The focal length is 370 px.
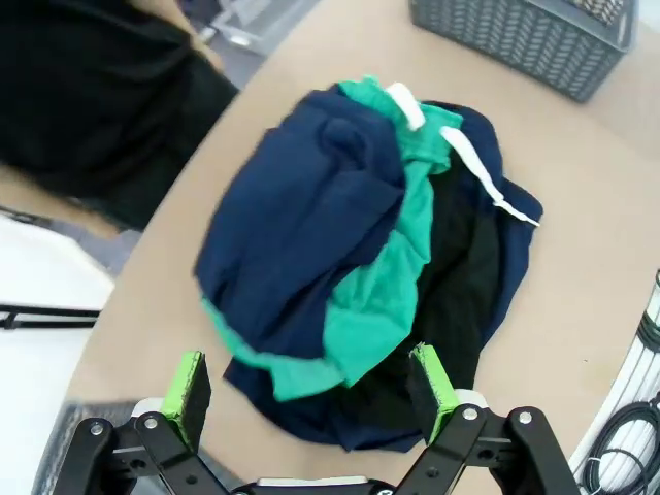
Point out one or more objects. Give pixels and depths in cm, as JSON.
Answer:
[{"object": "bottoms", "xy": [382, 299], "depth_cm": 29.1}]

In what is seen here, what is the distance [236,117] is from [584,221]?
1.493ft

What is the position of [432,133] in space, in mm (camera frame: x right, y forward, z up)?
(86, 294, 97)

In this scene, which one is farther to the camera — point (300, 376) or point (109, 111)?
point (109, 111)

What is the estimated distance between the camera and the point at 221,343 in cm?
40.7

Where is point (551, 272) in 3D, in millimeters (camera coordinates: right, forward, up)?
(240, 357, -25)

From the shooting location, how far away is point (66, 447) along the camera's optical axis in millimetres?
301

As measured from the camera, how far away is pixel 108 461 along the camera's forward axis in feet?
0.249

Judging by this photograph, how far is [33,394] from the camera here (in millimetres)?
602

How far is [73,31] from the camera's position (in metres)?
0.321

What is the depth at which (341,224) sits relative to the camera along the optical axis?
0.259 meters

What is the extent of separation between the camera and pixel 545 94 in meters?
0.399

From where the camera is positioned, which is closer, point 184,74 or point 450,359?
point 450,359

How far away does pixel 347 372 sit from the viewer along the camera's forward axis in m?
0.284

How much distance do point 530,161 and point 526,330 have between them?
19.4cm

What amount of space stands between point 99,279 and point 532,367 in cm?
145.7

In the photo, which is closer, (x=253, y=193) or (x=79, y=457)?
(x=79, y=457)

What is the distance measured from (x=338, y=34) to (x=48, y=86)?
1.314 feet
